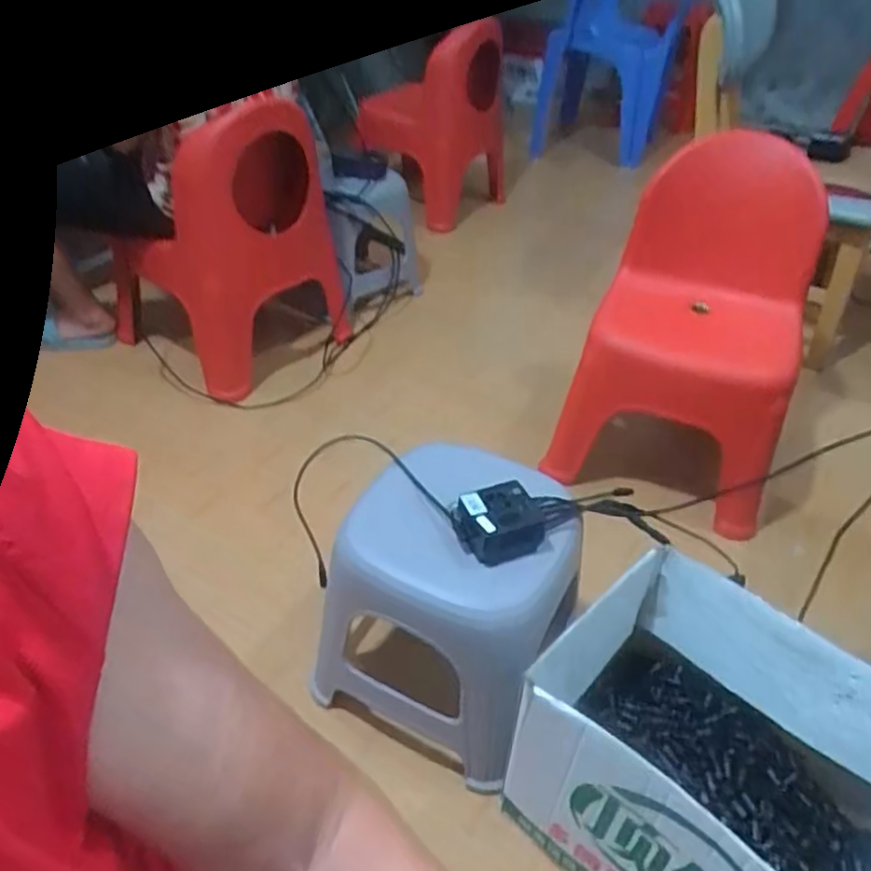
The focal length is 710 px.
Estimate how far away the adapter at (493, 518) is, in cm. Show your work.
Opposite edges: (459, 536), (542, 508)
True size ≈ 10.1 cm
Size in pixels = √((542 - 459)² + (536 - 508)²) = 88 px
Distance from the camera = focal length · true size / size in pixels = 710 · 10.1 / 88 = 81.5 cm
